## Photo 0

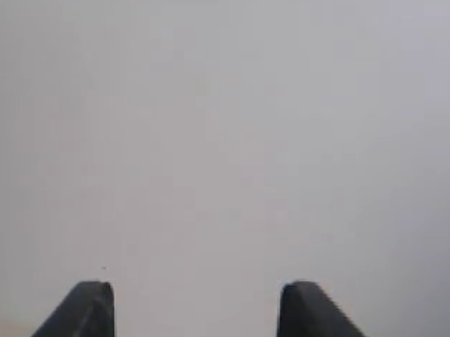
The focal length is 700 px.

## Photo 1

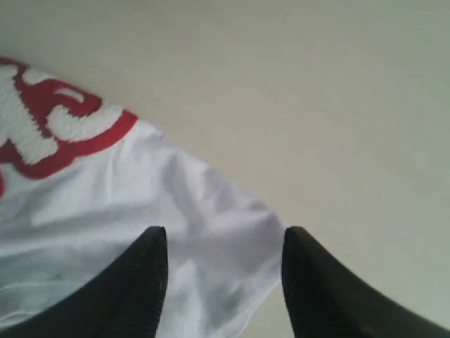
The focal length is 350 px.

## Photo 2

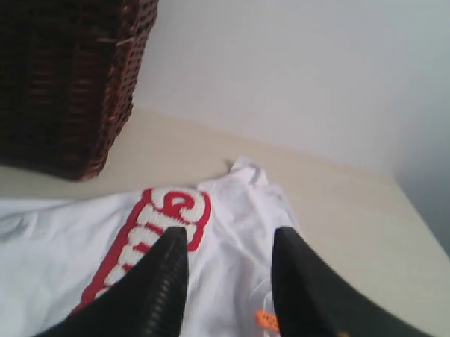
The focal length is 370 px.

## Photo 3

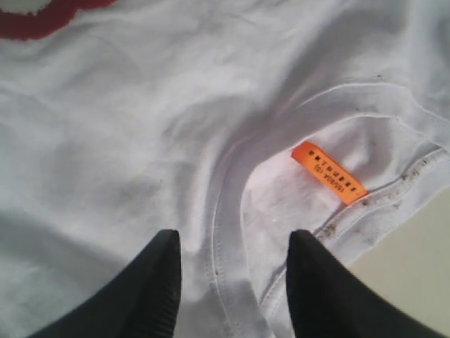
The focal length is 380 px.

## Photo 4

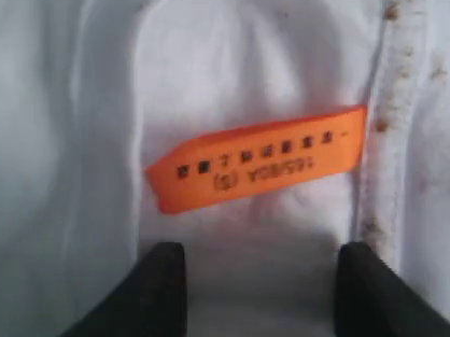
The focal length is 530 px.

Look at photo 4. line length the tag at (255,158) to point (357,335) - 1.6 inches
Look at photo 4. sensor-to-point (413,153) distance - 4.8 inches
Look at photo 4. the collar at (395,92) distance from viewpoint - 4.7 inches
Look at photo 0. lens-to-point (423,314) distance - 31.7 inches
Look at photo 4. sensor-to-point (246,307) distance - 4.9 inches
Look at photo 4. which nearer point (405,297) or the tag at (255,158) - point (405,297)
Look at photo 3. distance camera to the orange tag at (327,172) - 8.2 inches
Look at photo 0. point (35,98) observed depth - 25.5 inches
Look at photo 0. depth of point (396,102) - 28.1 inches
